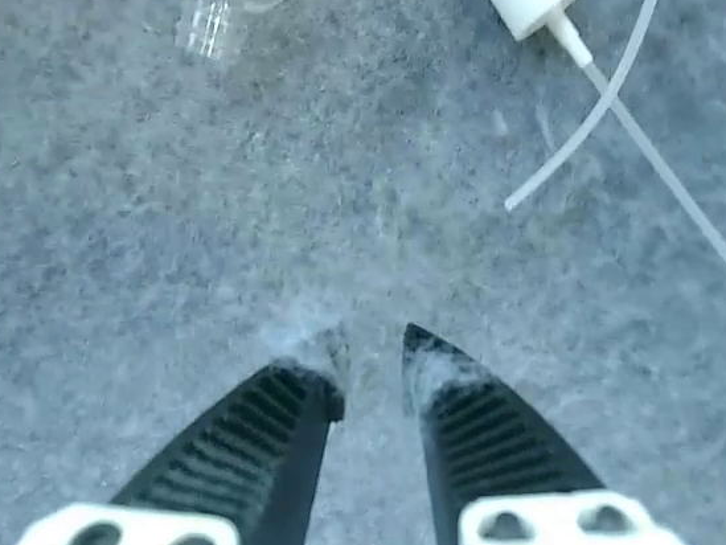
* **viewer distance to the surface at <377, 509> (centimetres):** 22.3
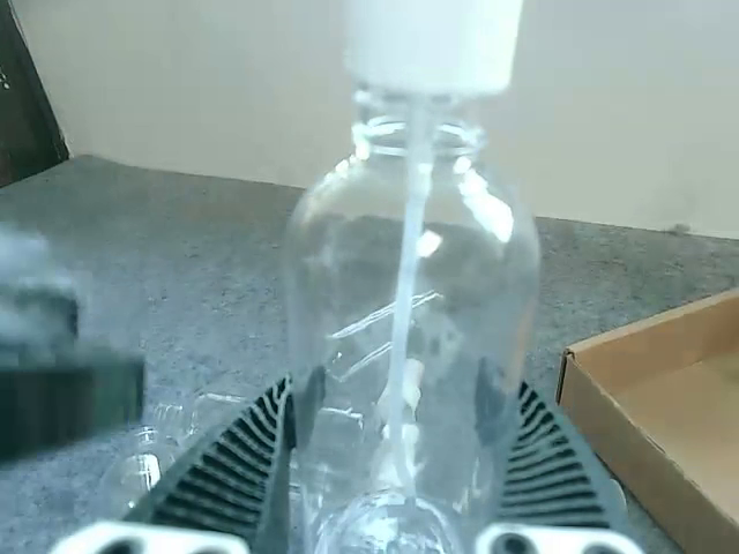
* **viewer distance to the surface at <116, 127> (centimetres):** 65.4
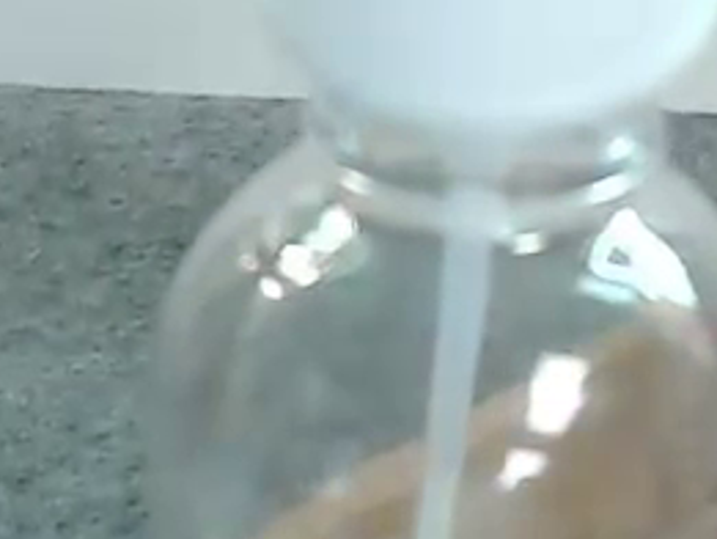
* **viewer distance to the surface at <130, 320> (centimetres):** 24.1
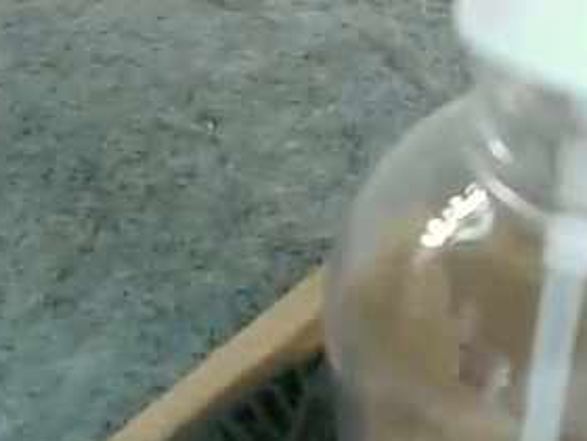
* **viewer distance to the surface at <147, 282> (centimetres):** 20.0
